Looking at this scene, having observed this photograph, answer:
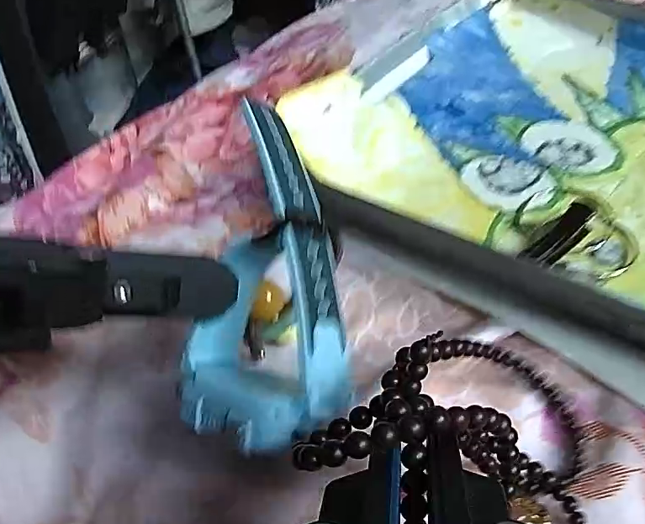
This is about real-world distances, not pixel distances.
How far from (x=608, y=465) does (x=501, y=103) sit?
22.1 centimetres

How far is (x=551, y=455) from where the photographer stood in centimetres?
15.6

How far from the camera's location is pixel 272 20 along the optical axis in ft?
3.97

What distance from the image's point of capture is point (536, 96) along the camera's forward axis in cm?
28.7

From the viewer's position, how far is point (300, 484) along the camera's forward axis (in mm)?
160

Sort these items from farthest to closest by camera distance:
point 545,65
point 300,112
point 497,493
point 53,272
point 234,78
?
1. point 234,78
2. point 545,65
3. point 300,112
4. point 53,272
5. point 497,493

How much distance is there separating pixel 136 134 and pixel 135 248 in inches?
8.41

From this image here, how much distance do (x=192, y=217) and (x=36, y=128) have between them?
646 mm

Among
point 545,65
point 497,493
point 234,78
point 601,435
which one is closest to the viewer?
point 497,493

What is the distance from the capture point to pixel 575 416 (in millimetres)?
160

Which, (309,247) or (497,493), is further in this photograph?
(309,247)

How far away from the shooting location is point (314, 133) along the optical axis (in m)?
0.27

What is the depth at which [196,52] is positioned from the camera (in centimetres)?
104.8

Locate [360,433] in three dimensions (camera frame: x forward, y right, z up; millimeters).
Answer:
(122, 9, -42)

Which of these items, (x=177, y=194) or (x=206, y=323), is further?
(x=177, y=194)

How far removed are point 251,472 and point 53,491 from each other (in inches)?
3.57

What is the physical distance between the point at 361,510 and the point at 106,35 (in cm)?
134.2

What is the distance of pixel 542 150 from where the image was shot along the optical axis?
0.25m

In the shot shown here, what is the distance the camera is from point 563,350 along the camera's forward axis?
0.17 m

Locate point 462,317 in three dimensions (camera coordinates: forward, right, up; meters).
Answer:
(0.201, 0.056, -0.022)

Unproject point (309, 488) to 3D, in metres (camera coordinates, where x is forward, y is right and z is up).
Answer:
(0.159, -0.006, -0.074)

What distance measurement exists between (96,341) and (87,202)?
16.6 centimetres
